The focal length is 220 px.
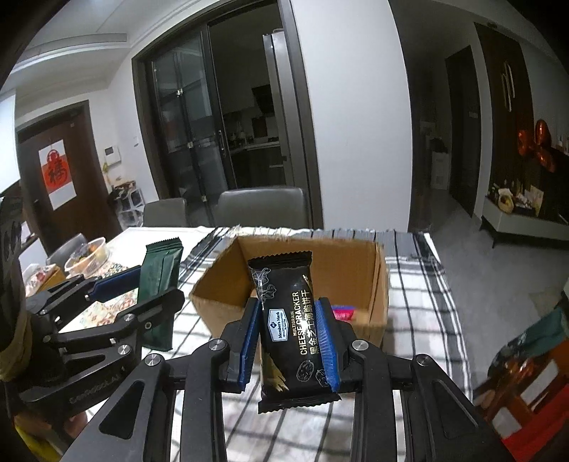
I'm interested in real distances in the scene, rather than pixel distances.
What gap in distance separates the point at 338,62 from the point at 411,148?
25.78 inches

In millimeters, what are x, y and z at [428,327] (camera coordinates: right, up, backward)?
(243, -144, -303)

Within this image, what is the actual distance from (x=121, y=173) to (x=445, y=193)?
4.276 meters

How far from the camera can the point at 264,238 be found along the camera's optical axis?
0.345 metres

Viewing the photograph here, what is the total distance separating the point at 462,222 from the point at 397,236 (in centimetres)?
210.3

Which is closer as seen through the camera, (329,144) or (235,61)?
(329,144)

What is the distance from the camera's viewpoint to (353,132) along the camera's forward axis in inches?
43.60

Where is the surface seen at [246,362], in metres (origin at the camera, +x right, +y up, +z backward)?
(-0.016, -0.046, -0.076)

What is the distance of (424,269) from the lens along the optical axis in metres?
0.429

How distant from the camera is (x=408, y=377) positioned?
6.2cm

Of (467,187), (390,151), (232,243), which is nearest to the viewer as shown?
(232,243)

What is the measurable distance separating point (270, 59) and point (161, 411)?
179.9 cm

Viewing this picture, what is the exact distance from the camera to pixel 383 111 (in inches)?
38.53

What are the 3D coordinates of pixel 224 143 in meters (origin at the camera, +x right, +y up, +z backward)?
(-0.480, 0.762, -1.480)

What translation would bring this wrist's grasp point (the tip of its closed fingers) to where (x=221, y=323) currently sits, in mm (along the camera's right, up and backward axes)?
(-84, -62, -125)

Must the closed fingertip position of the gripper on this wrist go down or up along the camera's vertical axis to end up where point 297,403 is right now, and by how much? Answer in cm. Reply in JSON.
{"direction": "down", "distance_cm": 4.2}

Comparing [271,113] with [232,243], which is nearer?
[232,243]

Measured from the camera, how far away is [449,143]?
7.583ft

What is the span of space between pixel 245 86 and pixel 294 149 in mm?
2512

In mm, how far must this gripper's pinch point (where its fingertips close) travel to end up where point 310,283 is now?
19

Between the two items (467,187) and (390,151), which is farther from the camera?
(467,187)

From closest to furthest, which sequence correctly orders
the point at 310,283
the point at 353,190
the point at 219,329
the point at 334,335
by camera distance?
the point at 334,335 < the point at 310,283 < the point at 219,329 < the point at 353,190

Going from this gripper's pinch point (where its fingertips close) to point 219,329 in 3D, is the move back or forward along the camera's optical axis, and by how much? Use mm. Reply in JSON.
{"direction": "forward", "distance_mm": 139}

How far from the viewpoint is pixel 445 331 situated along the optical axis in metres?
0.284

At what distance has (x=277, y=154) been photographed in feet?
10.662

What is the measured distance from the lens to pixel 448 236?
170.4cm

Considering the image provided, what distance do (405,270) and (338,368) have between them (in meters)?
0.445
